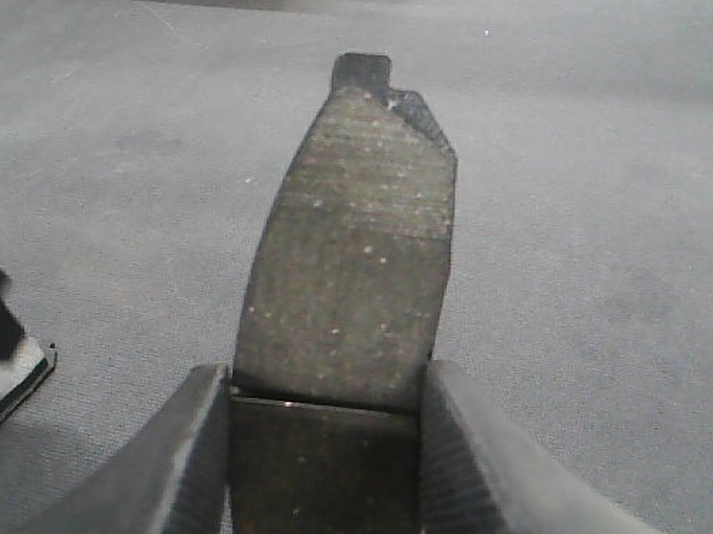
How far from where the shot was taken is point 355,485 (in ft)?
0.411

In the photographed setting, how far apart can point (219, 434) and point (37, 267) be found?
0.466 meters

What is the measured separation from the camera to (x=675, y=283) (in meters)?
0.497

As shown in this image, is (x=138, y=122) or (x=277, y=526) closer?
(x=277, y=526)

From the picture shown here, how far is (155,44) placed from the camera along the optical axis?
87.1 centimetres

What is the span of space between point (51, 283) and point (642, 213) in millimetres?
453

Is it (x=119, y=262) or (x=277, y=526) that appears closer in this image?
(x=277, y=526)

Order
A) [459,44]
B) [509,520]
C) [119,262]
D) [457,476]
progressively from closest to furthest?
[509,520]
[457,476]
[119,262]
[459,44]

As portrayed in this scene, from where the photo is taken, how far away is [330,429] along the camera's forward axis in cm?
12.3

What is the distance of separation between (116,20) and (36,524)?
989 millimetres

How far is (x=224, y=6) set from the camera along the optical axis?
977 mm

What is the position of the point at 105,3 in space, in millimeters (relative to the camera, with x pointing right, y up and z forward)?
(-367, 387, 1002)

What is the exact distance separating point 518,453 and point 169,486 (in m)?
0.043

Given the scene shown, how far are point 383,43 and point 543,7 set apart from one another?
9.63 inches

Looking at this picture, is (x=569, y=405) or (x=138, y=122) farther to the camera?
(x=138, y=122)

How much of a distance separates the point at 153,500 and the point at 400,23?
90.7cm

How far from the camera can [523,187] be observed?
0.596 meters

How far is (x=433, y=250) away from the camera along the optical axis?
12.3cm

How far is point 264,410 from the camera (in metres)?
0.122

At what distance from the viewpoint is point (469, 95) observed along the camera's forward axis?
2.419 feet

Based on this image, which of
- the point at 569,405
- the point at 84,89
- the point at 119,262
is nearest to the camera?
the point at 569,405

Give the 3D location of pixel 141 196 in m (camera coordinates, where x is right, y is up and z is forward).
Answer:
(-0.184, 0.061, 0.590)

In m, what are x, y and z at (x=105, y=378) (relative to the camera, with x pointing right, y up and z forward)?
(-0.155, -0.069, 0.431)
